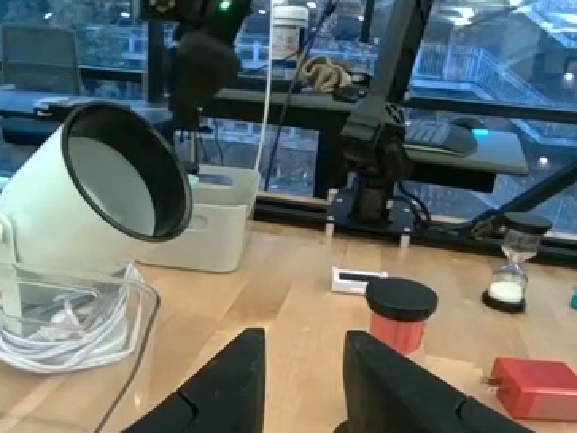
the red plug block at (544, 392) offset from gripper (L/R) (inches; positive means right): 8
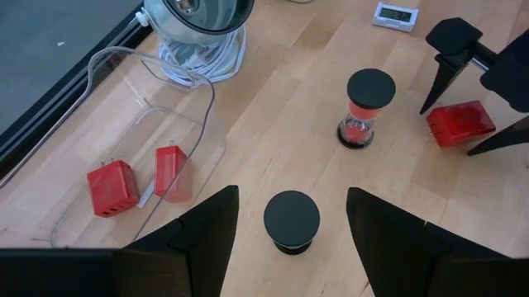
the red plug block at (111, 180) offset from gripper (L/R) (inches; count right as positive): -8
